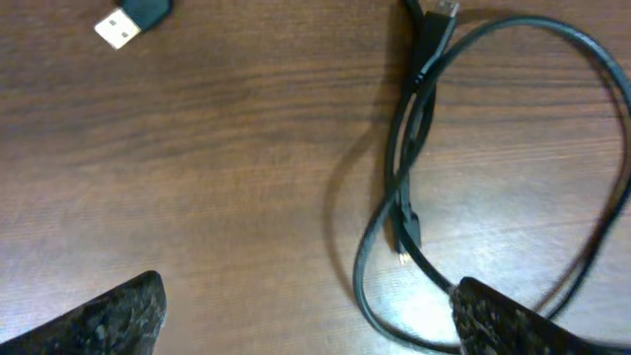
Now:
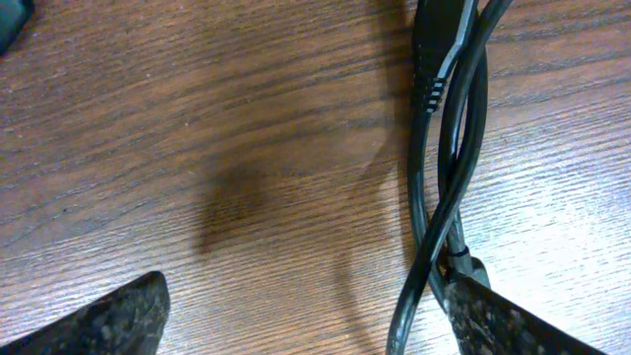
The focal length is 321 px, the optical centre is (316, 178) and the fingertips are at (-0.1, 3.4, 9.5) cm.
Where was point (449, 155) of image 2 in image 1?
[408, 139]
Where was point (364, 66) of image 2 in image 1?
[366, 82]
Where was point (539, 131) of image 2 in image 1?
[463, 142]
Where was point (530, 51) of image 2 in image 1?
[462, 92]
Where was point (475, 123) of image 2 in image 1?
[426, 126]
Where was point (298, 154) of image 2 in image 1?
[316, 129]
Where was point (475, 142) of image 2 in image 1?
[425, 137]
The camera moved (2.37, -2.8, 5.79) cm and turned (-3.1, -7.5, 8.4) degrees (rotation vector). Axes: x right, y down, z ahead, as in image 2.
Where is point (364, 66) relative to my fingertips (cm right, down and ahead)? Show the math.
Same point in image 1: (366, 82)
Lens distortion: small
With the camera's turn undone = (366, 82) rotated by (3.1, 7.5, -8.4) degrees = (395, 50)
Parallax in x = 395 - 364 = 31 px
Pixels from centre = 395 - 316 = 79 px
Depth = (focal length * move right - pixels from centre * move ahead) / parallax = (321 * 2.37 - 79 * 5.79) / 31 = (760.77 - 457.41) / 31 = 303.36 / 31 = 9.8 cm
Right of the camera = (x - centre x) * depth / focal length = (364 - 316) * 9.8 / 321 = 1.5 cm
Down from the camera = (y - centre y) * depth / focal length = (66 - 178) * 9.8 / 321 = -3.4 cm
From the fingertips = (right, down, depth) - fingertips = (1.5, -3.4, 9.8) - (-0.1, 3.4, 9.5) = (1.6, -6.8, 0.3) cm
Between the fingers? no
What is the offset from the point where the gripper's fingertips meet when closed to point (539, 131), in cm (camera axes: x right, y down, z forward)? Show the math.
Same point in image 1: (463, 142)
Lens distortion: small
With the camera's turn undone = (463, 142) rotated by (3.1, 7.5, -8.4) degrees = (510, 95)
Parallax in y = 95 - 131 = -36 px
Pixels from centre = 95 - 178 = -83 px
Depth = (focal length * move down - pixels from centre * move ahead) / parallax = (321 * (-2.8) - (-83) * 5.79) / (-36) = (-898.8 - (-480.57)) / (-36) = -418.23 / (-36) = 11.6 cm
Right of the camera = (x - centre x) * depth / focal length = (539 - 316) * 11.6 / 321 = 8.1 cm
Down from the camera = (y - centre y) * depth / focal length = (131 - 178) * 11.6 / 321 = -1.7 cm
From the fingertips = (right, down, depth) - fingertips = (8.1, -1.7, 11.6) - (-0.1, 3.4, 9.5) = (8.2, -5.1, 2.1) cm
Between the fingers? no
